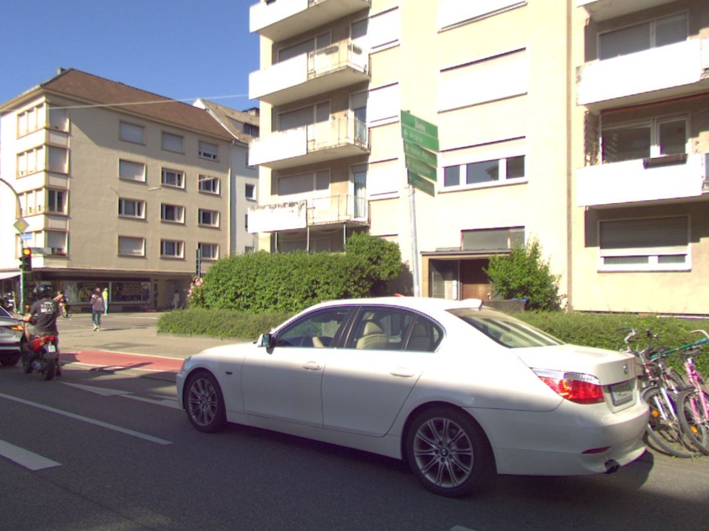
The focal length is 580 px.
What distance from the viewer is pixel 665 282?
55.9 feet

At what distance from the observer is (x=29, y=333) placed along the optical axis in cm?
1015

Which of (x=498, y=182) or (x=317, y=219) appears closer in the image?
(x=498, y=182)

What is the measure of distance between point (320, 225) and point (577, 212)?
9119 mm

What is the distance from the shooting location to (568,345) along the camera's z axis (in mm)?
4208

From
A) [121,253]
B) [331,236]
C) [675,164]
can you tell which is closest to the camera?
[675,164]

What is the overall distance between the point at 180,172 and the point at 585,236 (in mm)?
35072

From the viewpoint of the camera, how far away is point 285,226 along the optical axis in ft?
74.3

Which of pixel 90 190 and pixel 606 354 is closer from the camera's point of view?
pixel 606 354

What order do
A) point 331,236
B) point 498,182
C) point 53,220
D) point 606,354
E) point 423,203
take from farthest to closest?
point 53,220 → point 331,236 → point 423,203 → point 498,182 → point 606,354

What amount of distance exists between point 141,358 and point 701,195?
14.9 metres

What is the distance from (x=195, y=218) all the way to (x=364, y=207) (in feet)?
90.2

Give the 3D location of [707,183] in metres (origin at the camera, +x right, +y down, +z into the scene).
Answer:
(8.57, -1.95, 15.30)

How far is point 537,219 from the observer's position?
18625 mm

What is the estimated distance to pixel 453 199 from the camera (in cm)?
2028

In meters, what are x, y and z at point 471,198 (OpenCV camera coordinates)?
(3.84, -2.16, 19.91)

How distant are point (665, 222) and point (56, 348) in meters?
15.9

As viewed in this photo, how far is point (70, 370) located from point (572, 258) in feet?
47.3

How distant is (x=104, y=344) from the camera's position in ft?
52.1

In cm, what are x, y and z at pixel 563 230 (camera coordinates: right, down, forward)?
(616, -100, 1815)

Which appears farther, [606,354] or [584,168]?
[584,168]

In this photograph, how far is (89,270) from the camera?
3769 cm

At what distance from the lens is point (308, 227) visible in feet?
73.4
